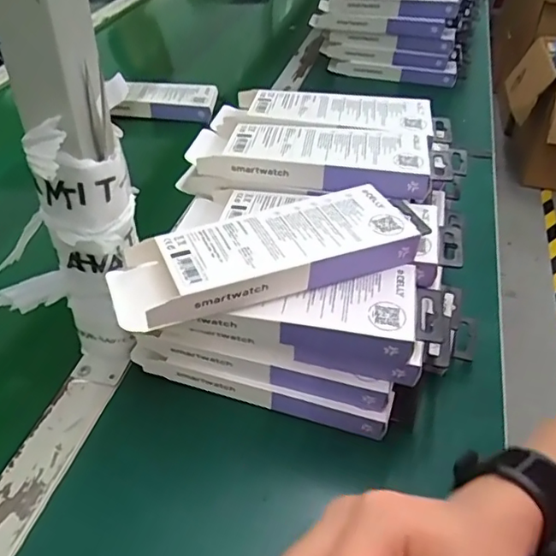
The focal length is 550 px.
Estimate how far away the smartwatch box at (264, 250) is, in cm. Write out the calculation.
Edge pixels: (111, 297), (419, 219)
True size ≈ 22.1 cm
Size in pixels = √((419 - 111)² + (297 - 219)²) = 318 px
Distance = focal length · true size / size in pixels = 550 · 22.1 / 318 = 38.2 cm
